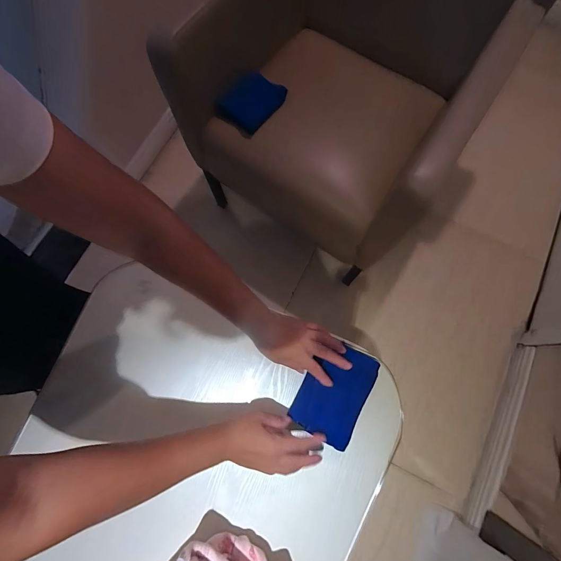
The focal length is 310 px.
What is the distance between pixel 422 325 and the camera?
118.7cm

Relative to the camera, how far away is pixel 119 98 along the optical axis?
3.547 ft

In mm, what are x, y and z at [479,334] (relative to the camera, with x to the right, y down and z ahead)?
(763, 207, 1177)

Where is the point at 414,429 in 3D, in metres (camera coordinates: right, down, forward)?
(0.466, 0.517, 1.061)

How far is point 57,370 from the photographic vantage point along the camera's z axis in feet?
1.703

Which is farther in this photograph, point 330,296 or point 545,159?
point 545,159

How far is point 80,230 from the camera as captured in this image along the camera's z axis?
1.054ft

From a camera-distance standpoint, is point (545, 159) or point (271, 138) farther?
point (545, 159)

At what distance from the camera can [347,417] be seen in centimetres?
49.8

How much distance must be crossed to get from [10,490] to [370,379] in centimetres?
45.1

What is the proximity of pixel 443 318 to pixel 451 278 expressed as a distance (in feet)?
0.554

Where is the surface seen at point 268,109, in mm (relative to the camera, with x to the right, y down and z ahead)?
(-31, -431, 773)

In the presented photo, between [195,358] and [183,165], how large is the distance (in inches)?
41.41

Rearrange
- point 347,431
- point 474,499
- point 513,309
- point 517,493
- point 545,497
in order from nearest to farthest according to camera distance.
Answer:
point 347,431 → point 545,497 → point 517,493 → point 474,499 → point 513,309

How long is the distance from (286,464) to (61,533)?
0.262 metres

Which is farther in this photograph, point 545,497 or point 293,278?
point 293,278

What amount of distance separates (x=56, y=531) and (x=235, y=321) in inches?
10.15

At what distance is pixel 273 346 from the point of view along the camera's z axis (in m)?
0.438

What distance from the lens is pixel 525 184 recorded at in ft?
4.214

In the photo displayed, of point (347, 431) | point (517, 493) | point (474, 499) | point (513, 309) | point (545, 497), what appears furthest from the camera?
point (513, 309)

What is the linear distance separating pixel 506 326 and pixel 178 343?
1207mm

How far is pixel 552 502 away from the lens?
2.370 feet

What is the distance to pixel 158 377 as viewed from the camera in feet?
1.721
